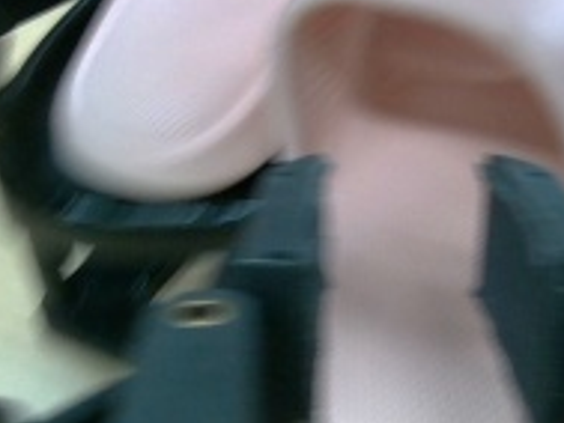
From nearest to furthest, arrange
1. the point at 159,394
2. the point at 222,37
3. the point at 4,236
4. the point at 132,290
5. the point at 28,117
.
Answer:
the point at 159,394 < the point at 222,37 < the point at 28,117 < the point at 132,290 < the point at 4,236

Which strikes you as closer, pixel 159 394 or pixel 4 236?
pixel 159 394

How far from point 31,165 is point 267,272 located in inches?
7.34

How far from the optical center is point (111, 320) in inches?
12.39

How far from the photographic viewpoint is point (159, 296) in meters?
0.331

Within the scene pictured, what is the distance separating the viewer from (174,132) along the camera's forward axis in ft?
0.697

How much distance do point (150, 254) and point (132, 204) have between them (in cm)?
1.8

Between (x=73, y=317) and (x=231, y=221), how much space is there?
136 millimetres

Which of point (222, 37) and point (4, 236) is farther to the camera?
point (4, 236)

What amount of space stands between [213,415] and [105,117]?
0.592 feet

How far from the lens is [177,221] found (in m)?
0.218

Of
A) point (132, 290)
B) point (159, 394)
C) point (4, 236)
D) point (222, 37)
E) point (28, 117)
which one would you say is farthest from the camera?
point (4, 236)

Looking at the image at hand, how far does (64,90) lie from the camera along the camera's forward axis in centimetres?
23.6

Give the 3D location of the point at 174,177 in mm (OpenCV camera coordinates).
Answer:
(-34, -11, 211)

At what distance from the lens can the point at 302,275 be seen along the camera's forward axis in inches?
2.96

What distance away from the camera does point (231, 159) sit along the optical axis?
0.687 ft

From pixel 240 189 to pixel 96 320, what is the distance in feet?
0.442

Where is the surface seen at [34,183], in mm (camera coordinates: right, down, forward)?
(-85, -10, 235)

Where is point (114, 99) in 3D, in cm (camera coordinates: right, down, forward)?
(-5.6, -3.8, 22.5)

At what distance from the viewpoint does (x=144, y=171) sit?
21.3cm

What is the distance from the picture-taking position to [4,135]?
24.9 centimetres

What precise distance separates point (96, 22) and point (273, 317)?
20.5 cm
